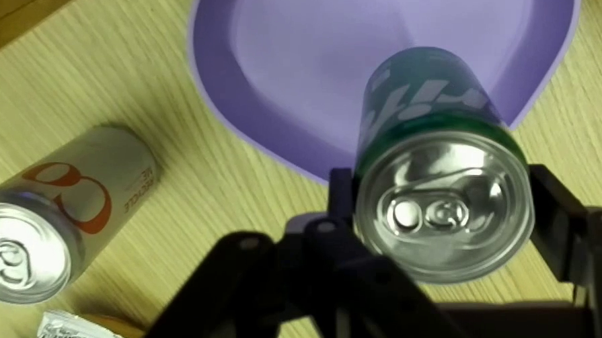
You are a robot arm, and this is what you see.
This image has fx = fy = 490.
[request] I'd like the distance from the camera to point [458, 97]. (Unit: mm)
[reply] 154 mm or so.
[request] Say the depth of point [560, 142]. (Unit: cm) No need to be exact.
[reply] It's about 29 cm away.
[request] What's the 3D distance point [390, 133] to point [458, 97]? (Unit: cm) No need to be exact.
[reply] Around 3 cm, point to point.
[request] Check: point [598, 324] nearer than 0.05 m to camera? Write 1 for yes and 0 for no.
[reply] 0
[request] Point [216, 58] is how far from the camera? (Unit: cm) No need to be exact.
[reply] Somewhere near 28 cm.
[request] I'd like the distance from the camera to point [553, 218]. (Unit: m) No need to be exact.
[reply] Roughly 0.14 m from the viewpoint.
